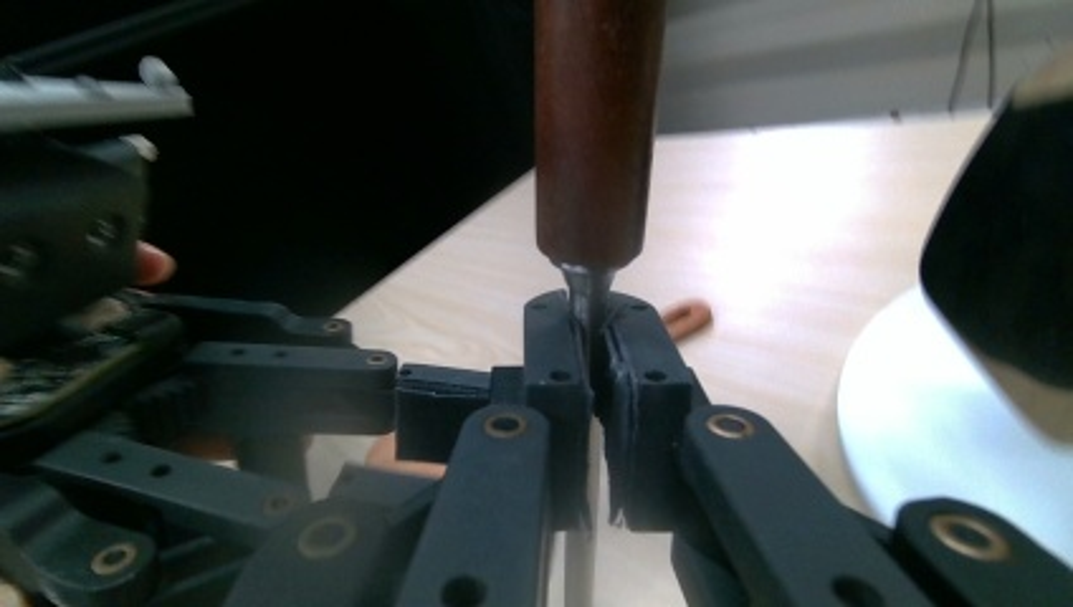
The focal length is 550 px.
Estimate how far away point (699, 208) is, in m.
0.428
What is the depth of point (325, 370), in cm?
12.1
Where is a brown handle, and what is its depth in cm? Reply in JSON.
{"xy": [598, 34], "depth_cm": 7.5}
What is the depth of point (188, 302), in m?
0.144
